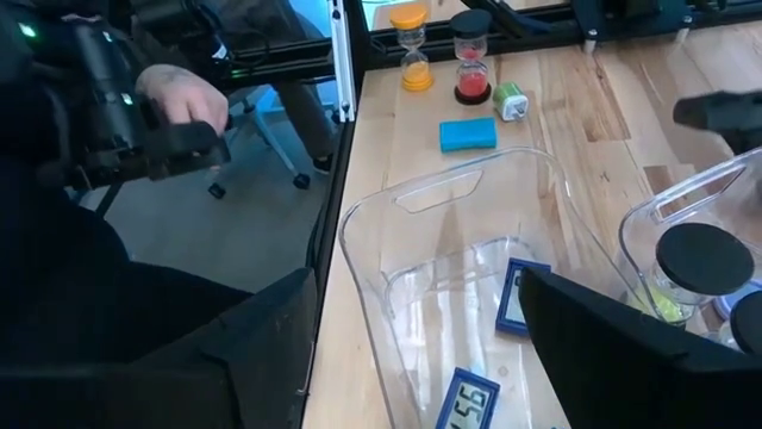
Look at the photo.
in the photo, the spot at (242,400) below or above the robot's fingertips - Below.
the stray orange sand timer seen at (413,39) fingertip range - 43.4 cm.
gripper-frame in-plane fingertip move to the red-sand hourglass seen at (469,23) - Right 7.8 cm and up 10.5 cm.
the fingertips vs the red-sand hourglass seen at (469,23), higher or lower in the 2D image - Lower.
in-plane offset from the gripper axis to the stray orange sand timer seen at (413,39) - Right 2.0 cm and up 9.1 cm.
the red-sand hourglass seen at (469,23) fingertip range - 39.3 cm.
